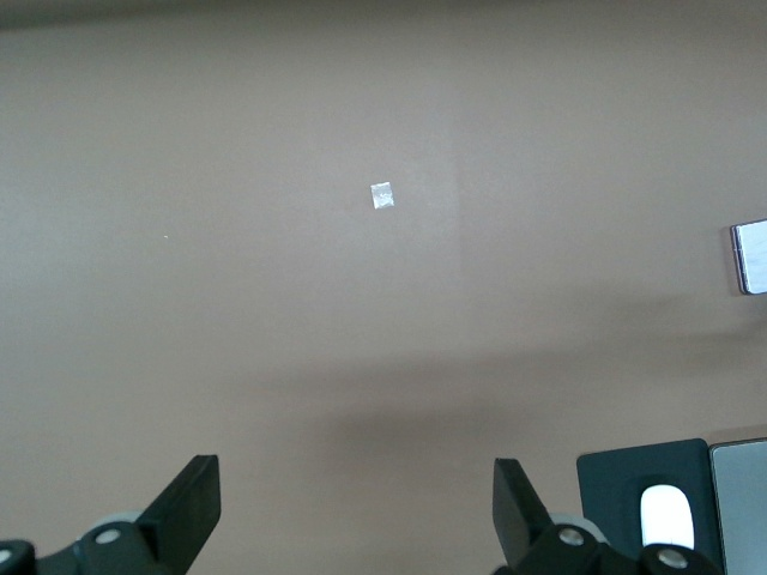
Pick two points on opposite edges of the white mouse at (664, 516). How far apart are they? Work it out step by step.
True size ≈ 6.1 cm
Edges: (640, 516), (692, 516)
Apparent size = 692 - 640 = 52 px
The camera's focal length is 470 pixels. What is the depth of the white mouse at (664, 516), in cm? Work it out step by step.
Depth = focal length × true size / apparent size = 470 × 6.1 / 52 = 55.1 cm
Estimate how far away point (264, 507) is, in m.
0.605
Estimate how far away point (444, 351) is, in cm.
58.1
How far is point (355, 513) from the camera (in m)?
0.600
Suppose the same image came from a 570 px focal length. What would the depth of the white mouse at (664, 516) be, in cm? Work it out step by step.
Depth = focal length × true size / apparent size = 570 × 6.1 / 52 = 66.9 cm
